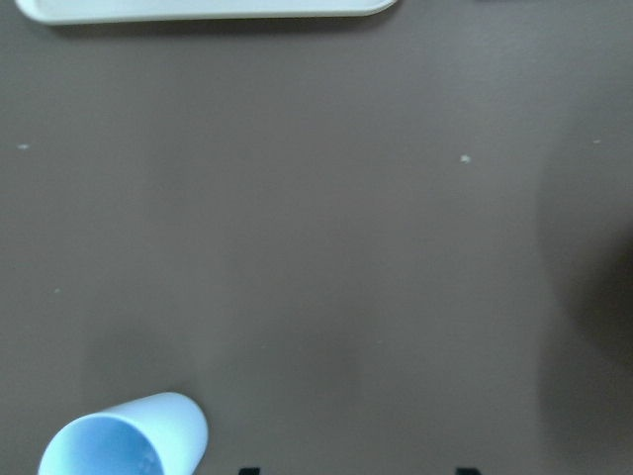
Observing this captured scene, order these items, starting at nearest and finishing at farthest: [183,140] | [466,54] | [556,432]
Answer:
[556,432]
[466,54]
[183,140]

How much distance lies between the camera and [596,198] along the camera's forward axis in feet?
0.985

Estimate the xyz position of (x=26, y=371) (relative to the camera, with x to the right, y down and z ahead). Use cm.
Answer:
(-21.8, 10.1, 34.1)

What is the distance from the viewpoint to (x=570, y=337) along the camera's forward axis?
29.7 centimetres

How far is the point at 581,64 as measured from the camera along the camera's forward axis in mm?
308

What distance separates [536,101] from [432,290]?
0.146 metres

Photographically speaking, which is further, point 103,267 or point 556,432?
point 103,267

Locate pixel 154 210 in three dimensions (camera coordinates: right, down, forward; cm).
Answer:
(-12.0, -1.9, 33.7)

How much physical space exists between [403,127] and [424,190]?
4.7 centimetres

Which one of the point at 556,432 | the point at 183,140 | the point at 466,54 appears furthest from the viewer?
the point at 183,140

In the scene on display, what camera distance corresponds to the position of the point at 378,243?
31.6 centimetres

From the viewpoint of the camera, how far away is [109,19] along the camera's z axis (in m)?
0.349

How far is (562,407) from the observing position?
29.5 centimetres

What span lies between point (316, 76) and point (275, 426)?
24.8 cm

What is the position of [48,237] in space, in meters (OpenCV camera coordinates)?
(-0.203, 0.001, 0.345)

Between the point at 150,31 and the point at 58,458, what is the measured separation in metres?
0.302

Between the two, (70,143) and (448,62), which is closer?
(448,62)

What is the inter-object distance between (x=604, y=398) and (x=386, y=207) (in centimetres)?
18.6

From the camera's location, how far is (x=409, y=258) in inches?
12.33

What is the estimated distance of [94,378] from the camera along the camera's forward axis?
0.334m

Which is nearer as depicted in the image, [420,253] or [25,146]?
[420,253]

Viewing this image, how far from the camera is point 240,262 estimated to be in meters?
0.327

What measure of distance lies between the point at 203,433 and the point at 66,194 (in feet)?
0.668
